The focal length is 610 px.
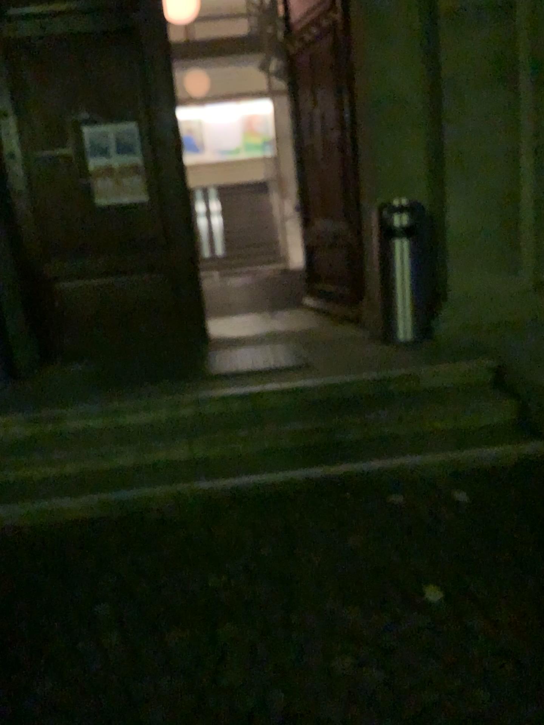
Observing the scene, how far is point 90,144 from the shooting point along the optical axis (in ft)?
16.3

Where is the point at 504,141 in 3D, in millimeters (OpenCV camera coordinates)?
(1705, -1554, 4488)

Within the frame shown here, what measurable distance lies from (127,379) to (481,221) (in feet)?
9.45

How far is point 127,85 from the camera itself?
4898mm

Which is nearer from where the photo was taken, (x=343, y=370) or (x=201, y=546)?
(x=201, y=546)

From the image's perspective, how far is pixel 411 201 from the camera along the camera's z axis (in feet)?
15.7

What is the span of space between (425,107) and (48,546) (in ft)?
13.1

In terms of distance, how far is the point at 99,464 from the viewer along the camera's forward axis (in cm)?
360

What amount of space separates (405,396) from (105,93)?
335 cm

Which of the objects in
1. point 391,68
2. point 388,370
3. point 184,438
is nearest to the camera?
point 184,438

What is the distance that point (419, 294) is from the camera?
4.61 metres

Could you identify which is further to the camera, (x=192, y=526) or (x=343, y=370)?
(x=343, y=370)

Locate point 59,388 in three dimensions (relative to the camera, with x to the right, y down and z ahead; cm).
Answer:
(-151, 24, 439)

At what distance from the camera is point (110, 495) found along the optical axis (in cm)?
340

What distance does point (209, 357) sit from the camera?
15.6 ft

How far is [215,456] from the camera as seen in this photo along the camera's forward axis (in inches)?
142

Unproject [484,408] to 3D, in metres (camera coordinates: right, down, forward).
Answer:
(1.30, 0.32, 3.74)

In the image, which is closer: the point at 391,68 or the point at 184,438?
the point at 184,438

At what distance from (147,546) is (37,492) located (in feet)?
2.85

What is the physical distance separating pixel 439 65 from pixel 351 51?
0.67 meters

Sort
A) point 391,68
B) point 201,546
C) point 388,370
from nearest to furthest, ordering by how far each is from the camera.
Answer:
point 201,546
point 388,370
point 391,68

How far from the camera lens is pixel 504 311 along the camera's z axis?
15.0 feet

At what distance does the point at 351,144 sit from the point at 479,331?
1802mm
